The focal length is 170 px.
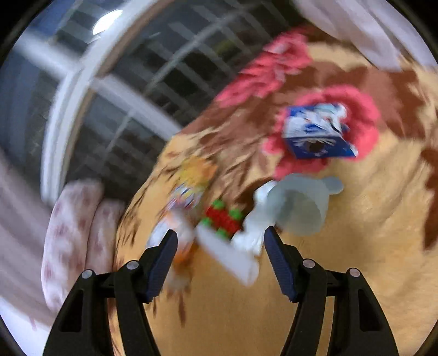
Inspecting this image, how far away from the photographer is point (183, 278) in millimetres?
247

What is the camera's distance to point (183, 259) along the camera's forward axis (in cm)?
23.6

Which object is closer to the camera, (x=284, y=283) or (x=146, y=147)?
(x=284, y=283)

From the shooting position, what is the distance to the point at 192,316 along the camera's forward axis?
0.18m

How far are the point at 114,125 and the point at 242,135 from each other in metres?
0.61

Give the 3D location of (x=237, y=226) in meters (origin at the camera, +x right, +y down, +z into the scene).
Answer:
(0.022, 0.049, 0.218)

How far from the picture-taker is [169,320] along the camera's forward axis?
0.20 metres

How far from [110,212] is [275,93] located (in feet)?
2.46

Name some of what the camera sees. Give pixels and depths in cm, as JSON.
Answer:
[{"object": "red-and-green toy", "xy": [223, 219], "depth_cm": 23.5}, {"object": "paper", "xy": [260, 219], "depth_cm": 18.3}, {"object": "blue carton", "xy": [315, 134], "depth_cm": 15.3}, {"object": "white box", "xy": [232, 257], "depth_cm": 18.3}]

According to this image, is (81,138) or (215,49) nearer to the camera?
(215,49)

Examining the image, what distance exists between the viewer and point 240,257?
0.582 feet

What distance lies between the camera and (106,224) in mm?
574

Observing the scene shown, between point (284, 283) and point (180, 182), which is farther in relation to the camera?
point (180, 182)

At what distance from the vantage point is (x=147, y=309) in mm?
255

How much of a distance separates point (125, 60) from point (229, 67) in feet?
1.33

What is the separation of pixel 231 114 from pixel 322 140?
29.8 centimetres

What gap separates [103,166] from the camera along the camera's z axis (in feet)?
2.40

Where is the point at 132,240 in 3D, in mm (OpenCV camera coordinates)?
(-272, 157, 453)
